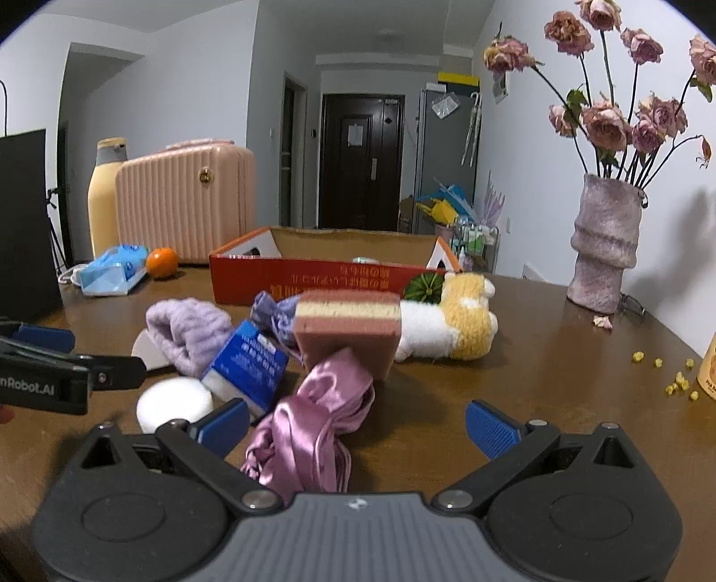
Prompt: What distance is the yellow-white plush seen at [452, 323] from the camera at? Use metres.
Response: 0.313

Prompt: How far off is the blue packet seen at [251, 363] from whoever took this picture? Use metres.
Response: 0.247

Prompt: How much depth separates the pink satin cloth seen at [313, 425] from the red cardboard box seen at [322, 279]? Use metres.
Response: 0.243

